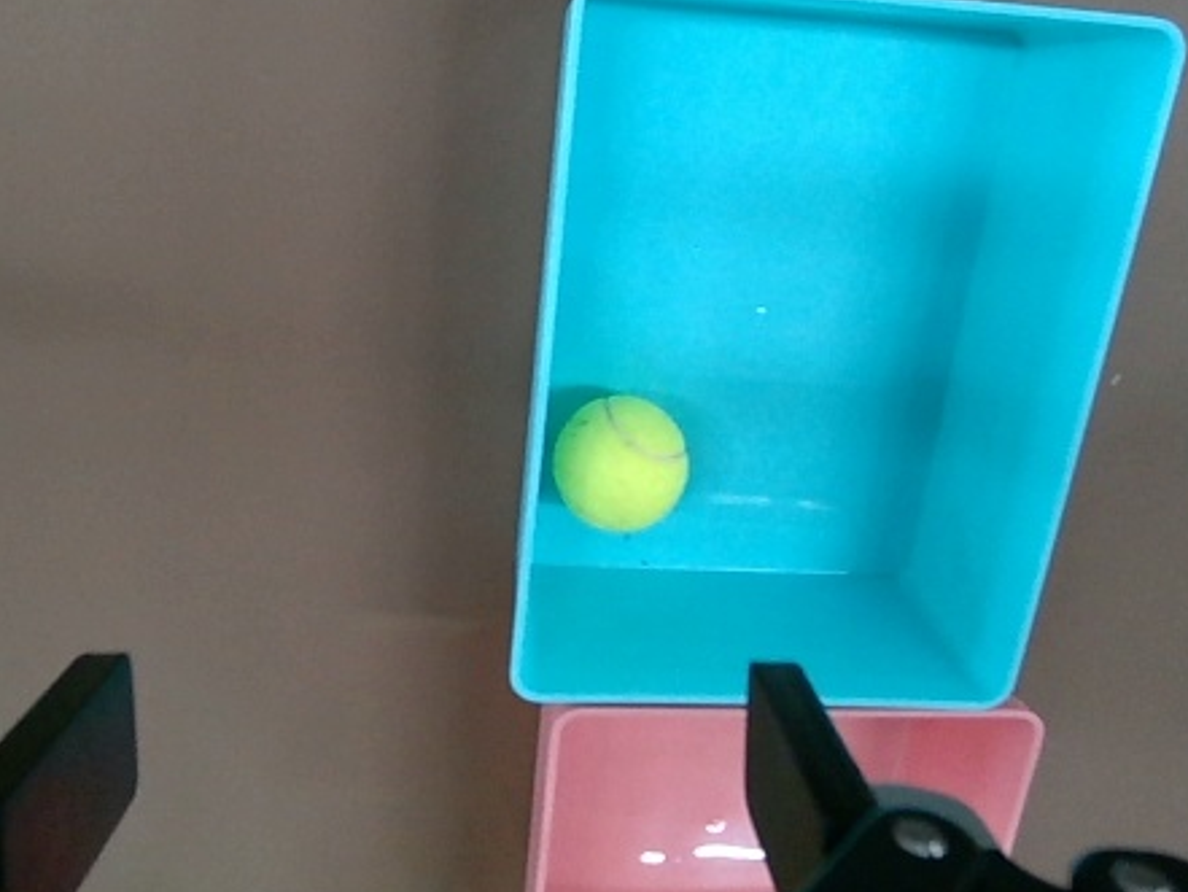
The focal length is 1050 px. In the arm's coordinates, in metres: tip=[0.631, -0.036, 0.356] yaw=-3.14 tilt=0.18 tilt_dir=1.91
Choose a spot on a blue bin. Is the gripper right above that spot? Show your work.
Blue bin: at (844, 219)
Where the gripper would land: (444, 224)
Gap right in the picture ≈ 0.198 m
Gap up in the picture ≈ -0.002 m
Picture right, in the arm's axes = (cos(yaw), sin(yaw)) = (cos(-3.14), sin(-3.14)) = (-1.000, -0.002)
Picture up, in the arm's axes = (-sin(yaw), cos(yaw)) = (0.002, -1.000)
Move = gap right × picture right + gap up × picture up = 0.198 × (-1.000, -0.002) + (-0.002) × (0.002, -1.000) = (-0.198, 0.002) m
New position = tip + move = (0.631, -0.036) + (-0.198, 0.002) = (0.433, -0.034) m
Length of the move = √((-0.198)² + 0.002²) = 0.198 m
Lined up (within 0.02 m)? 0.198 ≥ 0.02, so no
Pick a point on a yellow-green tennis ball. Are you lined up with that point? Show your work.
Yellow-green tennis ball: at (623, 470)
Where the gripper would land: (444, 224)
Gap right in the picture ≈ 0.080 m
Gap up in the picture ≈ -0.106 m
Picture right, in the arm's axes = (cos(yaw), sin(yaw)) = (cos(-3.14), sin(-3.14)) = (-1.000, -0.002)
Picture up, in the arm's axes = (-sin(yaw), cos(yaw)) = (0.002, -1.000)
Move = gap right × picture right + gap up × picture up = 0.080 × (-1.000, -0.002) + (-0.106) × (0.002, -1.000) = (-0.080, 0.106) m
New position = tip + move = (0.631, -0.036) + (-0.080, 0.106) = (0.551, 0.070) m
Length of the move = √((-0.080)² + 0.106²) = 0.133 m
Lined up (within 0.02 m)? 0.133 ≥ 0.02, so no
